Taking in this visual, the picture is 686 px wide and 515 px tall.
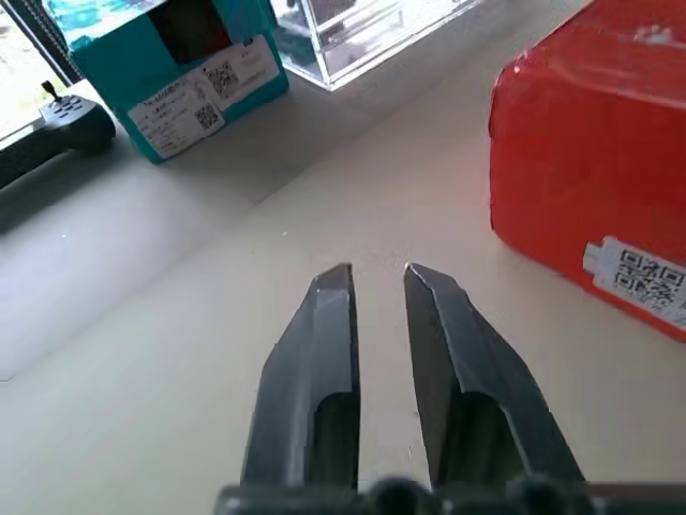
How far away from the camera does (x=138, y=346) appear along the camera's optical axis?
0.232m

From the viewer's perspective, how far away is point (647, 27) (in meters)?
0.140

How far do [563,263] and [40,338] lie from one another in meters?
0.291

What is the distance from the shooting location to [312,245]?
244mm

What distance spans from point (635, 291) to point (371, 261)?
11.6cm

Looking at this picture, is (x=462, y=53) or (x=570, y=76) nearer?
(x=570, y=76)

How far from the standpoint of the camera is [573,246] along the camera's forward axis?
164 mm

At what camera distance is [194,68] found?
31.2 cm

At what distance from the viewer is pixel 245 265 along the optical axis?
0.814 ft

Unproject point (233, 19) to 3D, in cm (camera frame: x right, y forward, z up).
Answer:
(-8.0, 30.7, 17.3)

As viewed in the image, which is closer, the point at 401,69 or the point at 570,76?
the point at 570,76

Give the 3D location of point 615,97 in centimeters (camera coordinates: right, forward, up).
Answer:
(7.9, 12.2, 4.6)

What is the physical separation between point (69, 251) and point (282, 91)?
0.681 feet

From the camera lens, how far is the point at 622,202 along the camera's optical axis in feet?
0.446

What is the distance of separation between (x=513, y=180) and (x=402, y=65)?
0.708 feet

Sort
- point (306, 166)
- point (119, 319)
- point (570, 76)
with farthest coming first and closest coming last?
1. point (306, 166)
2. point (119, 319)
3. point (570, 76)

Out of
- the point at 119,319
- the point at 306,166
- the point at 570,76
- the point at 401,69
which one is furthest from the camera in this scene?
the point at 401,69

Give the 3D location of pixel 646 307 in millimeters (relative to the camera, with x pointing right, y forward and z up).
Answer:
(113, 156, -19)

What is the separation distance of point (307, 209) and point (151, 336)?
0.377ft

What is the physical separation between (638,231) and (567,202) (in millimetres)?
25

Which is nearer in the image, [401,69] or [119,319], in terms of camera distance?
[119,319]

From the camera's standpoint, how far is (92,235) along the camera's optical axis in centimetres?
30.8

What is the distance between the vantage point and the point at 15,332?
0.866 feet
